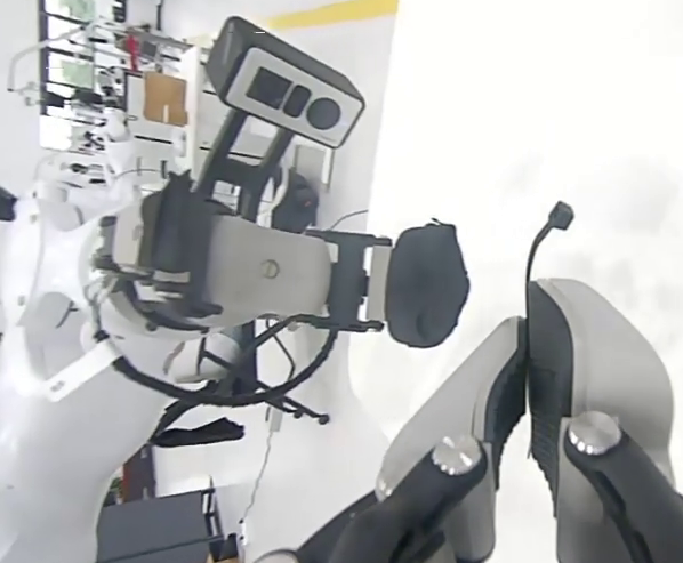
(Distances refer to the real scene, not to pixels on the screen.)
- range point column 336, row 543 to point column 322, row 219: 3.05 m
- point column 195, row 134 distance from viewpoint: 2.79 m
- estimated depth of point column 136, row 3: 6.37 m
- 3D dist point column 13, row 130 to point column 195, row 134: 4.22 m
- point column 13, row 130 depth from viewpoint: 6.31 m
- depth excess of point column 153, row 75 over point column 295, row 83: 2.62 m
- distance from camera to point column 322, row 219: 3.10 m
